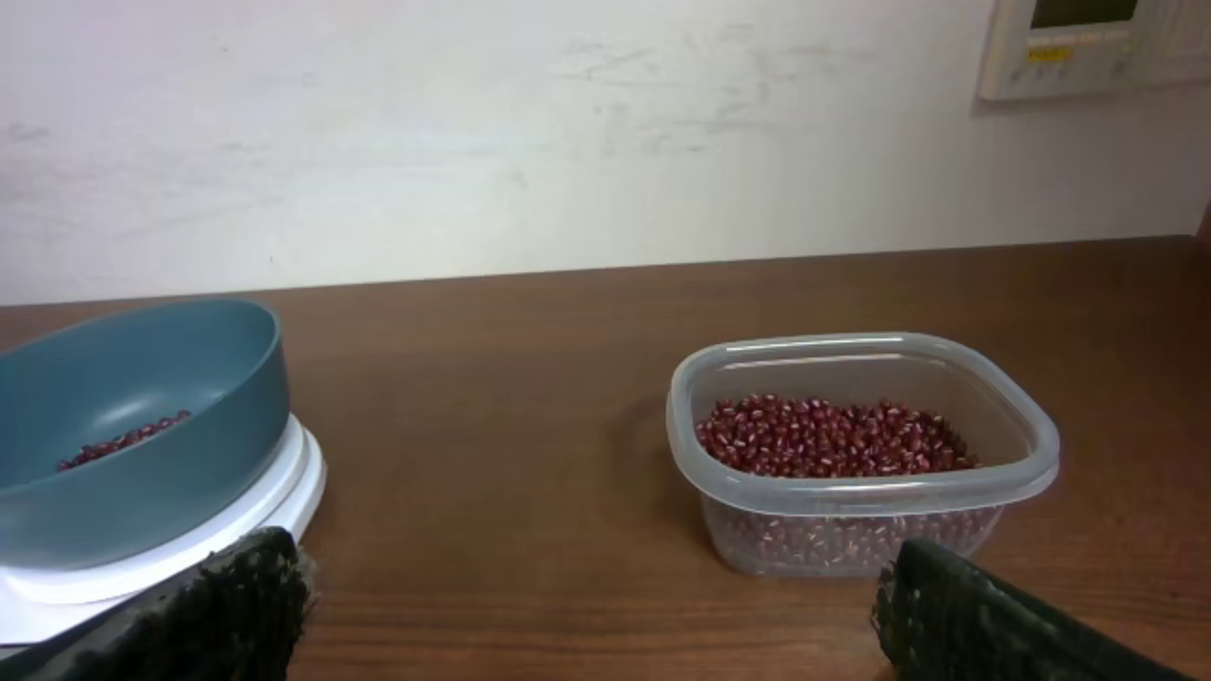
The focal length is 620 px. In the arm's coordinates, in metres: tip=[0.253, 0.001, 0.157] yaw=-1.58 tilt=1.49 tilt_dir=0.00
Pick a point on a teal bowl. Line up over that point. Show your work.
Teal bowl: at (148, 362)
Going straight down, the gripper lands: below the picture
Gap right in the picture ≈ -0.283 m
Gap up in the picture ≈ 0.244 m
Picture right, in the arm's axes = (cos(yaw), sin(yaw)) = (cos(-1.58), sin(-1.58)) = (-0.009, -1.000)
Picture up, in the arm's axes = (-sin(yaw), cos(yaw)) = (1.000, -0.009)
Move = gap right * picture right + gap up * picture up = -0.283 * (-0.009, -1.000) + 0.244 * (1.000, -0.009) = (0.247, 0.281) m
New position = tip + move = (0.253, 0.001) + (0.247, 0.281) = (0.500, 0.282) m
Length of the move = sqrt(0.247^2 + 0.281^2) = 0.374 m
Lined up to begin with (within 0.02 m)? 0.374 >= 0.02, so no
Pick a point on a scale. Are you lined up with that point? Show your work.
Scale: at (52, 598)
Going straight down, the gripper lands: below the picture
Gap right in the picture ≈ -0.257 m
Gap up in the picture ≈ 0.112 m
Picture right, in the arm's axes = (cos(yaw), sin(yaw)) = (cos(-1.58), sin(-1.58)) = (-0.009, -1.000)
Picture up, in the arm's axes = (-sin(yaw), cos(yaw)) = (1.000, -0.009)
Move = gap right * picture right + gap up * picture up = -0.257 * (-0.009, -1.000) + 0.112 * (1.000, -0.009) = (0.114, 0.256) m
New position = tip + move = (0.253, 0.001) + (0.114, 0.256) = (0.367, 0.257) m
Length of the move = sqrt(0.114^2 + 0.256^2) = 0.280 m
Lined up (within 0.02 m)? 0.280 >= 0.02, so no
